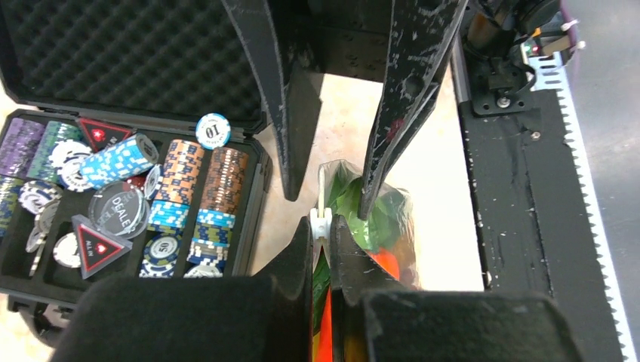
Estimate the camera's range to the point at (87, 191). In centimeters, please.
36.0 centimeters
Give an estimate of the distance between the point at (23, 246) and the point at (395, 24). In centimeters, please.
46.8 centimeters
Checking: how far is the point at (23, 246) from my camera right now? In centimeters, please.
36.8 centimeters
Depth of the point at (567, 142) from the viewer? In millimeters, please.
374 millimeters
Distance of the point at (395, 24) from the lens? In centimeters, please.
10.7 centimeters
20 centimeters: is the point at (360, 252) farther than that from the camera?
no
